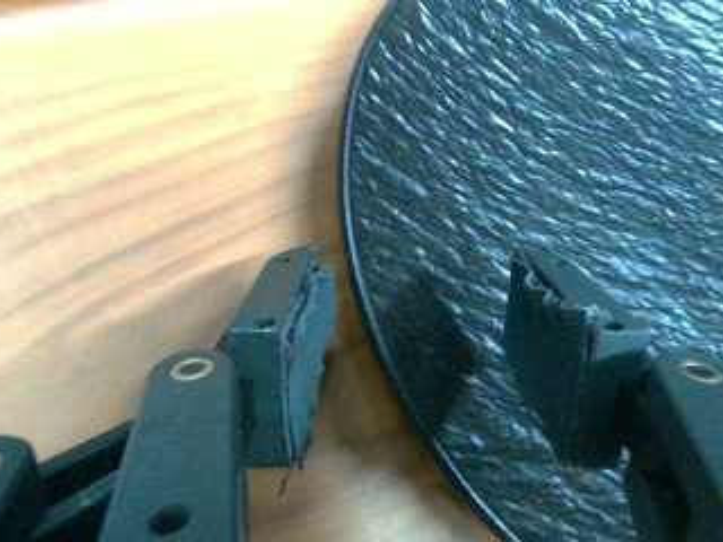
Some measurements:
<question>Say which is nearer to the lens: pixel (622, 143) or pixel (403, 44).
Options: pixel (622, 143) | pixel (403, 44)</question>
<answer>pixel (403, 44)</answer>
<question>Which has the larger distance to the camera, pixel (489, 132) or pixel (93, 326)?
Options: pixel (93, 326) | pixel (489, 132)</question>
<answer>pixel (489, 132)</answer>
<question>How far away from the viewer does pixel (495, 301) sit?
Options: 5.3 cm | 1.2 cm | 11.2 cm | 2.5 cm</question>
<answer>11.2 cm</answer>
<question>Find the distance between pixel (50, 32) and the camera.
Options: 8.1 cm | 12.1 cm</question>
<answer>12.1 cm</answer>
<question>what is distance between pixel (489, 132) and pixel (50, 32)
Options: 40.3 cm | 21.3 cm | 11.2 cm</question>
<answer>11.2 cm</answer>
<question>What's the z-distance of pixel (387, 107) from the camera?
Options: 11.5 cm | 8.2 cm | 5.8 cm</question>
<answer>11.5 cm</answer>
